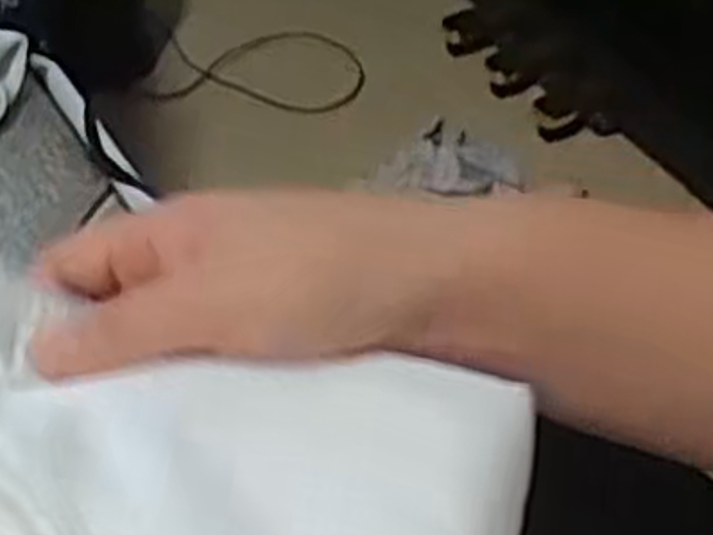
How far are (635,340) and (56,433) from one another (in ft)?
0.603

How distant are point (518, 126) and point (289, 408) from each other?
42.05 inches

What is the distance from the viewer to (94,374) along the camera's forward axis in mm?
397

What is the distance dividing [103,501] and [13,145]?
13.13 inches

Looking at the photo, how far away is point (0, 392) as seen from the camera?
15.37 inches

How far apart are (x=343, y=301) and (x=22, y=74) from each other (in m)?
0.319

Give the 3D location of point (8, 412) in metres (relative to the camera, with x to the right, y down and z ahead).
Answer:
(-0.104, 0.043, 0.377)

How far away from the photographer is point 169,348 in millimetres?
398

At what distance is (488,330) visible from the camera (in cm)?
41.2

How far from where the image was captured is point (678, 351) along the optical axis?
16.53 inches

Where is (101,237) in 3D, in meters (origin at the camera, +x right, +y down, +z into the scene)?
(-0.086, -0.010, 0.428)

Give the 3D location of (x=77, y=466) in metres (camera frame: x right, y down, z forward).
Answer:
(-0.077, 0.055, 0.353)

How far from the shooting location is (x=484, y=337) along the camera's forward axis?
412 mm

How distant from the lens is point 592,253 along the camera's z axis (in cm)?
41.4

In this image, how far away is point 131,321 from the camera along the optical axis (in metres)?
0.401

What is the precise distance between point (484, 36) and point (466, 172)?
29.4 cm

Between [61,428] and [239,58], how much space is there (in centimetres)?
110.5

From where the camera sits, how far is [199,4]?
72.32 inches
